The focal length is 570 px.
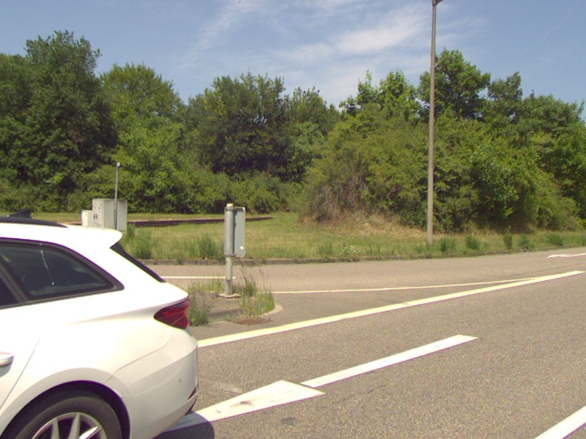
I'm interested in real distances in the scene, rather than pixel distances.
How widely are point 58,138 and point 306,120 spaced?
26795 millimetres

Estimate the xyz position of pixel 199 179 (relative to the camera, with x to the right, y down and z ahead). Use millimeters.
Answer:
(-7540, -3060, 45419)

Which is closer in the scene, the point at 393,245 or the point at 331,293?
the point at 331,293

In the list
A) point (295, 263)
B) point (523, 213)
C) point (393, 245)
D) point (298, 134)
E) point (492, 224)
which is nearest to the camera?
point (295, 263)

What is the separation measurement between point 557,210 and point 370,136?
40.7 ft

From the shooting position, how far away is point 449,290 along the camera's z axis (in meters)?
11.1

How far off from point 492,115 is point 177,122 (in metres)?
31.9

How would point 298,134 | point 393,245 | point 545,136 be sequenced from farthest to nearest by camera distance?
point 298,134
point 545,136
point 393,245

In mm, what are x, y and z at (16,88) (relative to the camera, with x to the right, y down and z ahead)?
(-20572, -9367, 40509)

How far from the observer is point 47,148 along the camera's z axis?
130 feet

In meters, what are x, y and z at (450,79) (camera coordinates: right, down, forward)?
(9.17, -7.92, 34.56)

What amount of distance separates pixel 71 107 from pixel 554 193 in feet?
108

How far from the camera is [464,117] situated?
32756mm

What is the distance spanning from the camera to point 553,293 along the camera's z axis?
10.9 meters

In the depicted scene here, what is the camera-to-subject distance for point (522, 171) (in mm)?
28694

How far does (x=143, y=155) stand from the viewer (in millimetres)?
42069

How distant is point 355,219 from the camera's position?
1086 inches

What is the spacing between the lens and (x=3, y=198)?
37.5 metres

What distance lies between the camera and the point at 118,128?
43.6m

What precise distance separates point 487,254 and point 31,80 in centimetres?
3481

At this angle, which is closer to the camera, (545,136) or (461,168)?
(461,168)

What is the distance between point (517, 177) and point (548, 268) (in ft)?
47.0

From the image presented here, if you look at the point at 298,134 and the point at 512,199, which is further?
the point at 298,134
